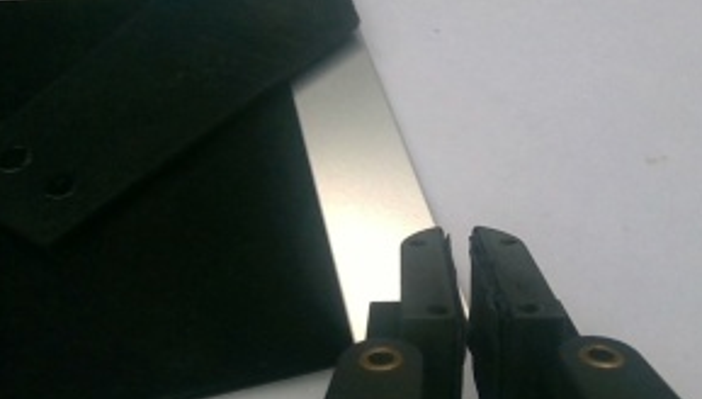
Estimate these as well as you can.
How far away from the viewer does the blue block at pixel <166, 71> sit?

No blue block in view, so I can't say.

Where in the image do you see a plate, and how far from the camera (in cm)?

<139, 295>, 13.1 cm

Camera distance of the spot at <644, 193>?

15.3 cm

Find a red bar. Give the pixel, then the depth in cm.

The camera can't see the red bar from here.

